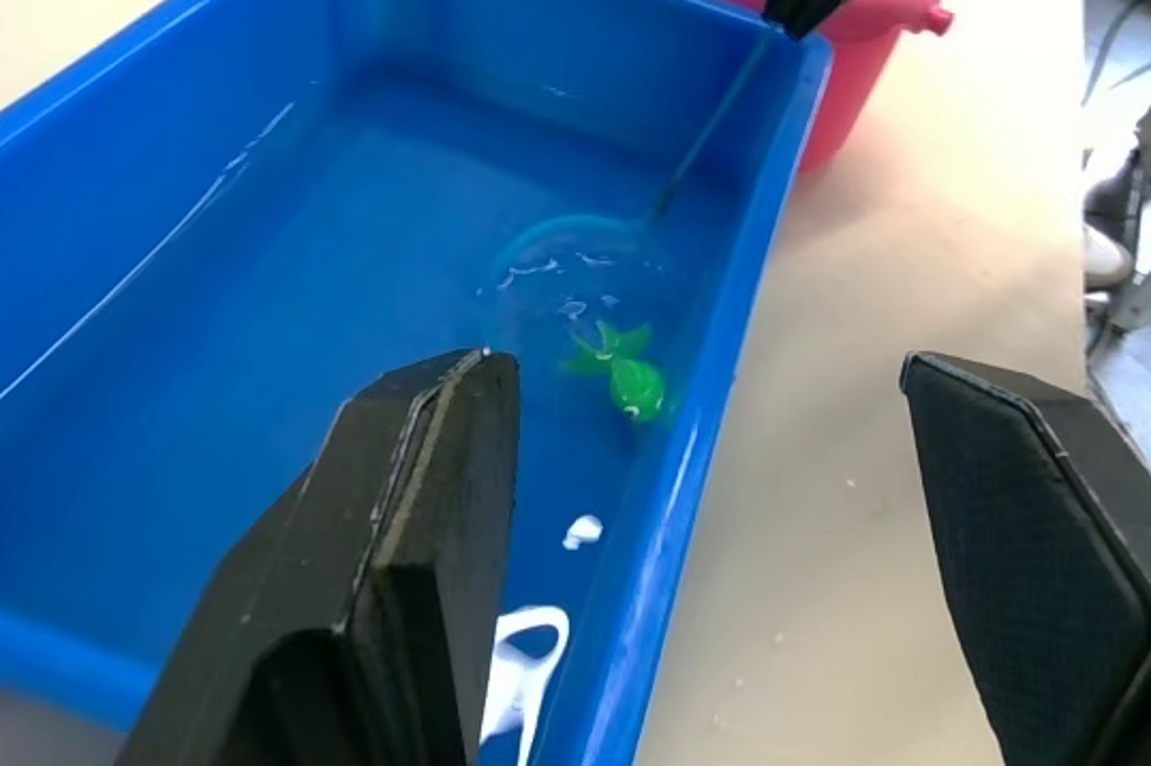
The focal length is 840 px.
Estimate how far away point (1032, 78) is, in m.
0.49
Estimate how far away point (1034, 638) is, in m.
0.07
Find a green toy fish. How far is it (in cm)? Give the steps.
Location: (634, 381)
Edge pixels: (565, 366), (661, 374)
Size in pixels = sqrt((661 - 565)^2 + (374 - 366)^2) = 96 px
True size: about 2.9 cm
Depth = focal length * true size / size in pixels = 840 * 2.9 / 96 = 25.4 cm
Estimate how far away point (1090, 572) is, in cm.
6.0
